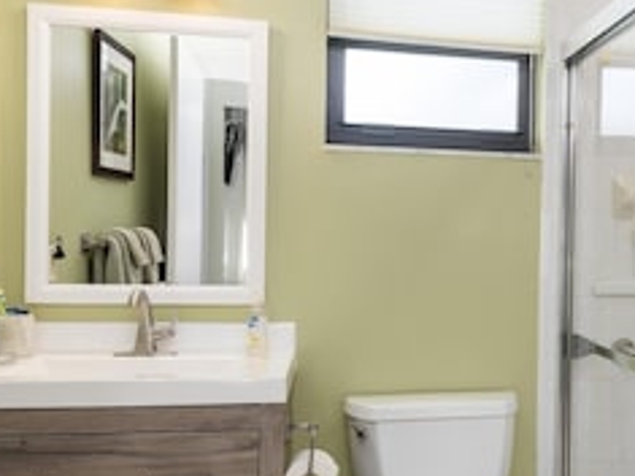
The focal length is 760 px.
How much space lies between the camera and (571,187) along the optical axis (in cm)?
220

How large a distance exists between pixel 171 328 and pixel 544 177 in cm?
115

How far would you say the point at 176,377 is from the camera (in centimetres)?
187

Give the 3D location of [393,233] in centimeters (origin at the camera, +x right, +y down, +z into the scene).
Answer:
(24, -1, 223)

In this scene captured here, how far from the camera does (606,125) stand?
2070 millimetres

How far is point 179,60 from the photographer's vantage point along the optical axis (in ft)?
7.45

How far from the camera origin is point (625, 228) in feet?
6.46

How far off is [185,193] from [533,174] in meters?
1.00

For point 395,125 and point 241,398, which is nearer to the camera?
point 241,398

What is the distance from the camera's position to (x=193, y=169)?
226 cm

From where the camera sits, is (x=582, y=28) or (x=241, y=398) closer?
(x=241, y=398)

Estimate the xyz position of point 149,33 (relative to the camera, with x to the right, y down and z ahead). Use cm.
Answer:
(-43, -56, 228)

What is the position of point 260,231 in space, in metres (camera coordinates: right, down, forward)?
(-0.14, -0.01, 2.22)

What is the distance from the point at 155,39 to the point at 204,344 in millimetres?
858

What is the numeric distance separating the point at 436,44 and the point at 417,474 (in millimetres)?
1230

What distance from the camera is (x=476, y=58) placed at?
88.8 inches

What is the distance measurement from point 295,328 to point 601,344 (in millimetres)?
869

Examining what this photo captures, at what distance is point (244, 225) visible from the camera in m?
2.24

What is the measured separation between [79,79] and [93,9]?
193 mm

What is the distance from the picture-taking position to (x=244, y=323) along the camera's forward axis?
2.25m
